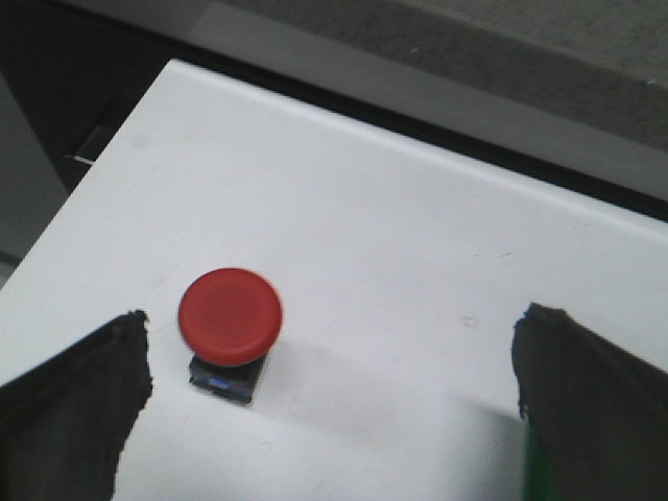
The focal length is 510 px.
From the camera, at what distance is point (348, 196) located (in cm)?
31.5

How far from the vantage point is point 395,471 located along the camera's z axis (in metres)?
0.239

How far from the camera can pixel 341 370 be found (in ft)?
0.851

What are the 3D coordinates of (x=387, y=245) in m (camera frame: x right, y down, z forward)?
(0.031, 0.011, 0.301)

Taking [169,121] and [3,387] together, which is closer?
[3,387]

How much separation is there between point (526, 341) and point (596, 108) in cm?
23.1

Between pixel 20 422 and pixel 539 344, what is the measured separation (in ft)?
0.266

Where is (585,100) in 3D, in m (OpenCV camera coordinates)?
(0.136, -0.069, 0.281)

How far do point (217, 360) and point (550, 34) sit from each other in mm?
230

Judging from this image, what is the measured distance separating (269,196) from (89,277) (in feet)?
0.350

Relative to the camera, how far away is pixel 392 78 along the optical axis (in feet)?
1.043

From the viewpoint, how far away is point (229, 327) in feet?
0.615

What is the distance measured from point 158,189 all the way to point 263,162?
0.212 feet

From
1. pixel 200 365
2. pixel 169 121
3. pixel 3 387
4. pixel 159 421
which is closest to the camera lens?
pixel 3 387

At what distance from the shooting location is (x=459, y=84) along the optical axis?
30.2 cm

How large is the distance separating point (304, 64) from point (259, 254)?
132 mm

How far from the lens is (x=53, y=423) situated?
0.223 ft

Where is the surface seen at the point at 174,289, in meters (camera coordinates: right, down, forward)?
(-0.084, 0.033, 0.270)

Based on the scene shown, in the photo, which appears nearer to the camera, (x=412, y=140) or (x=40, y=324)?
(x=40, y=324)

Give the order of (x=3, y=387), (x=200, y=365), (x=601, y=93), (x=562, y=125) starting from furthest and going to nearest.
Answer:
(x=562, y=125)
(x=601, y=93)
(x=200, y=365)
(x=3, y=387)

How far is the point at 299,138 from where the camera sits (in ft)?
1.094

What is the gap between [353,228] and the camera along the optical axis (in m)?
0.304
